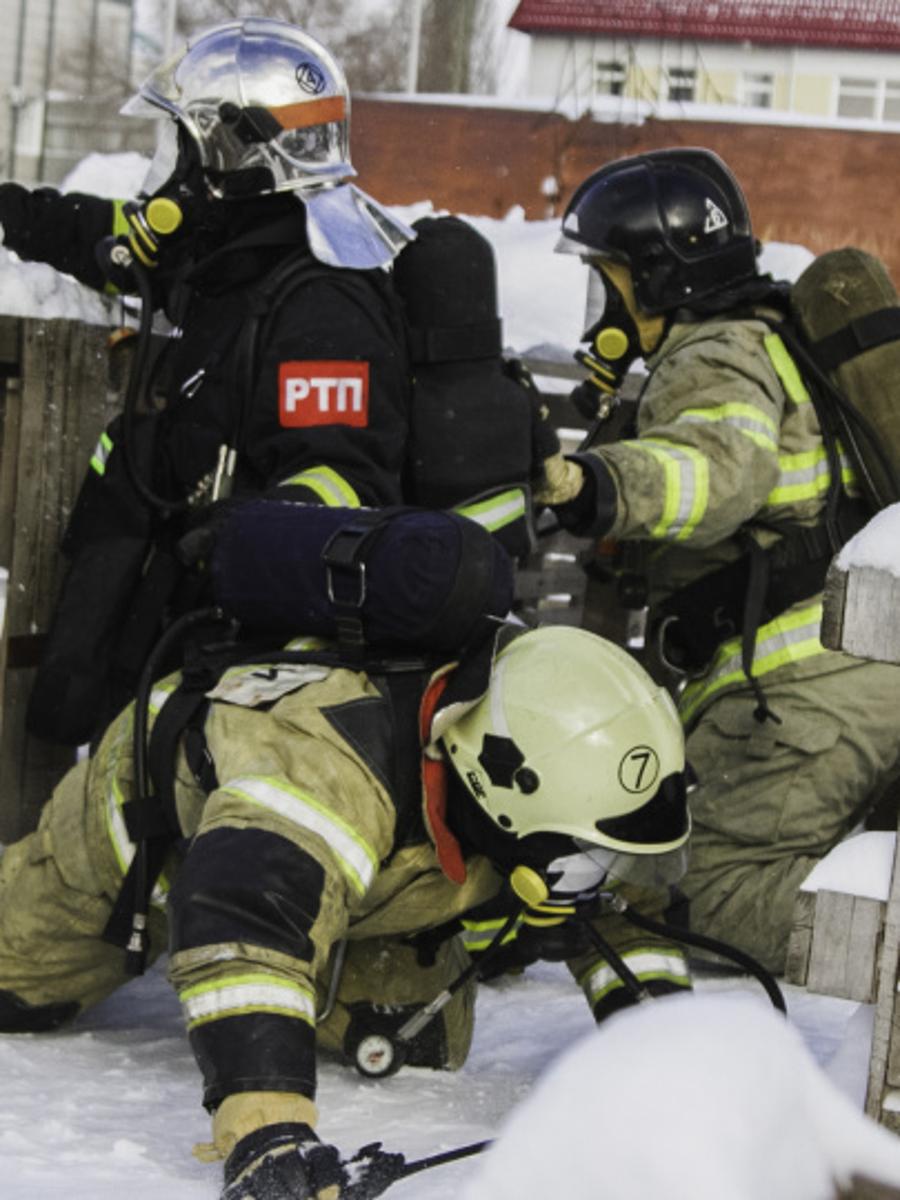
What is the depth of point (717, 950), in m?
3.904
